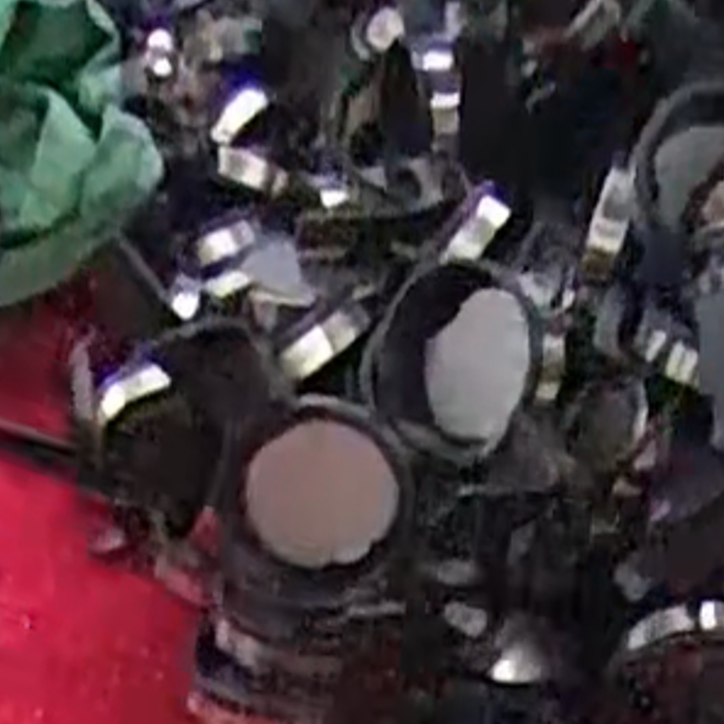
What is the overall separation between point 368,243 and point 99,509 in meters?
0.18

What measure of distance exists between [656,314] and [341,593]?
6.05 inches

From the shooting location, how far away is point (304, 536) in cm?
64.5

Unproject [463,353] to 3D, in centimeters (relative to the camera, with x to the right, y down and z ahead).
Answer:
(3.7, -0.3, 62.9)

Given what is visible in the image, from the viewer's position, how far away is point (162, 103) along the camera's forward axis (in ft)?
3.11

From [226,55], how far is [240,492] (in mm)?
427

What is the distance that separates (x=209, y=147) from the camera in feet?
3.00

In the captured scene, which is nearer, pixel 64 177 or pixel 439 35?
pixel 64 177

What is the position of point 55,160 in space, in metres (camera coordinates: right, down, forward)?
(-0.137, -0.090, 0.806)

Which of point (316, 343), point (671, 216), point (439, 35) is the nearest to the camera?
point (671, 216)

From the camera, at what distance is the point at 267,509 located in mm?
653

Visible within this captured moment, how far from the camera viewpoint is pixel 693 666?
55.8 centimetres

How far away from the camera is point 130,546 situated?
0.71m

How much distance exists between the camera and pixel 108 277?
77.8 cm

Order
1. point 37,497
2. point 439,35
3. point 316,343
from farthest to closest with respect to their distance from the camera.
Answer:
point 439,35, point 37,497, point 316,343

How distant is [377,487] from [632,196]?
0.475ft

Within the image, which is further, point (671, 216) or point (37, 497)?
point (37, 497)

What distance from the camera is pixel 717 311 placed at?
59.0cm

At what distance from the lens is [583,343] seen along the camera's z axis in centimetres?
66.0

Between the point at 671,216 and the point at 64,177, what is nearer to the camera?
the point at 671,216

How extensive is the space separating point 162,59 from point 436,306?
0.41 metres

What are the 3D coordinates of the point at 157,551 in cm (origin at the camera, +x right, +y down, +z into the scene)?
(-8.1, 7.6, 69.7)

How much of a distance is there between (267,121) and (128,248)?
0.712 ft
